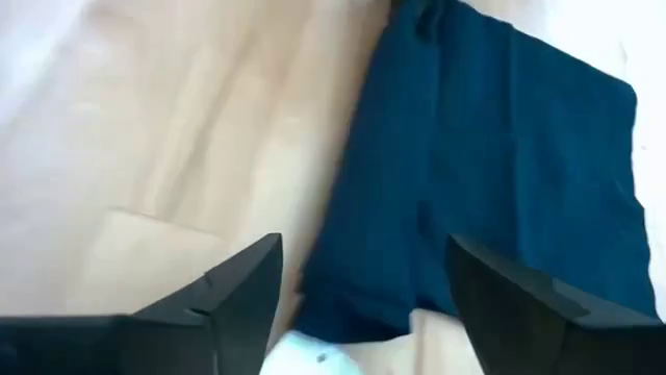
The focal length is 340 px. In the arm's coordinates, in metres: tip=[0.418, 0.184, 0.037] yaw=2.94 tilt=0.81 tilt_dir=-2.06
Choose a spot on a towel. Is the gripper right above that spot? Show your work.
Towel: pixel (489, 177)
Spot straight below the gripper: (331, 268)
Gap right in the picture ~ 0.096 m
Gap up in the picture ~ 0.057 m
Picture right, in the arm's axes = (cos(yaw), sin(yaw)) = (cos(2.94), sin(2.94)) = (-0.980, 0.200)
Picture up, in the arm's axes = (-sin(yaw), cos(yaw)) = (-0.200, -0.980)
Move = gap right * picture right + gap up * picture up = 0.096 * (-0.980, 0.200) + 0.057 * (-0.200, -0.980) = (-0.105, -0.037) m
Goal = tip + move = (0.418, 0.184) + (-0.105, -0.037) = (0.313, 0.147) m
Length of the move = sqrt((-0.105)**2 + (-0.037)**2) = 0.111 m
Lined up (within 0.02 m)? 0.111 >= 0.02, so no
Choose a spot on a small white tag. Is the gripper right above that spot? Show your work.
Small white tag: pixel (313, 357)
Spot straight below the gripper: (331, 268)
Gap right in the picture ~ -0.006 m
Gap up in the picture ~ -0.035 m
Picture right, in the arm's axes = (cos(yaw), sin(yaw)) = (cos(2.94), sin(2.94)) = (-0.980, 0.200)
Picture up, in the arm's axes = (-sin(yaw), cos(yaw)) = (-0.200, -0.980)
Move = gap right * picture right + gap up * picture up = -0.006 * (-0.980, 0.200) + (-0.035) * (-0.200, -0.980) = (0.013, 0.033) m
Goal = tip + move = (0.418, 0.184) + (0.013, 0.033) = (0.431, 0.217) m
Length of the move = sqrt(0.013**2 + 0.033**2) = 0.035 m
Lined up (within 0.02 m)? 0.035 >= 0.02, so no
